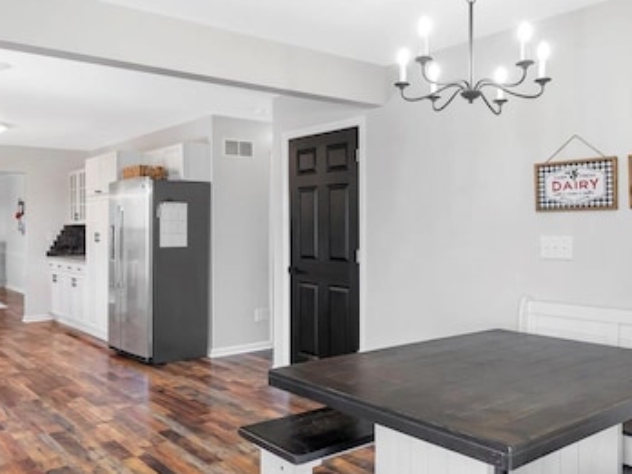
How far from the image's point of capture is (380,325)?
422 cm

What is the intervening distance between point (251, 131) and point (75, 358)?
9.25 ft

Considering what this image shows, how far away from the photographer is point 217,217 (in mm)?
5742

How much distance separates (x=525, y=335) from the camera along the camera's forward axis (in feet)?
10.7

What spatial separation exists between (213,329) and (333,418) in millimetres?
3282

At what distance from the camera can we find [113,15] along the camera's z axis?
2.86m

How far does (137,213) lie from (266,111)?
5.09 ft

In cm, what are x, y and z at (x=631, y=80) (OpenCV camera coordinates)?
(149, -75, 311)

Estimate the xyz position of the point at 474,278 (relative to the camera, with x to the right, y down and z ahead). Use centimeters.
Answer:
(91, 25, 369)

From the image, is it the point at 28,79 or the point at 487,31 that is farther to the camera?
the point at 28,79

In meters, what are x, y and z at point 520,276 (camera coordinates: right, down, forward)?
(1.11, 0.22, 3.50)

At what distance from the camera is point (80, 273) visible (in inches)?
269

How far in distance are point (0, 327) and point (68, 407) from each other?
147 inches

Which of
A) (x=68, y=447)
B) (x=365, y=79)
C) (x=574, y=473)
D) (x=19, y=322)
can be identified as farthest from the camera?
(x=19, y=322)

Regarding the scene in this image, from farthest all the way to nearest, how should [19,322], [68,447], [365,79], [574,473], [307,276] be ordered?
[19,322]
[307,276]
[365,79]
[68,447]
[574,473]

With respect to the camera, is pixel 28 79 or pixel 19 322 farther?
pixel 19 322

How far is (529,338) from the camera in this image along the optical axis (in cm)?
316

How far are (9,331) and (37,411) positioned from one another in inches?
134

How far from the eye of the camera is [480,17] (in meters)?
3.34

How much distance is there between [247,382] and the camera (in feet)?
15.9

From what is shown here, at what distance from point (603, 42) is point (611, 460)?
77.5 inches

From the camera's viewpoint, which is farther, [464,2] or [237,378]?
[237,378]

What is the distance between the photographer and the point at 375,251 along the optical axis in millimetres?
4251
